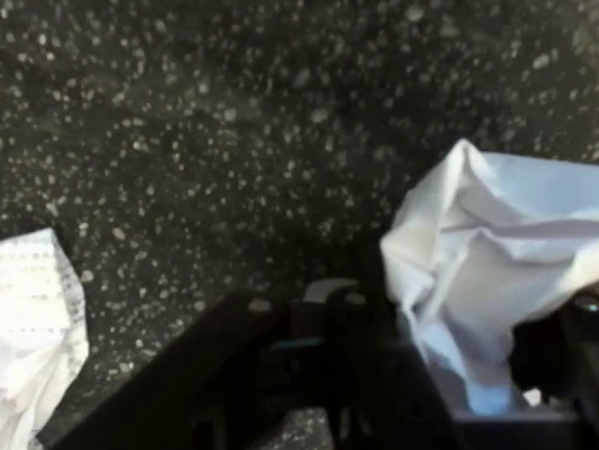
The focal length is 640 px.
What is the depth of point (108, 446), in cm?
8.7
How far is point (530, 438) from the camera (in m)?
0.092
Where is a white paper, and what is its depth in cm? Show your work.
Location: (516, 228)
Edges: (406, 195), (558, 306)
Apparent size = sqrt((558 - 406)**2 + (306 - 195)**2) = 188 px
Actual size ~ 3.9 cm
Depth = focal length * actual size / apparent size = 640 * 3.9 / 188 = 13.3 cm
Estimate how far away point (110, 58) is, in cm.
15.3
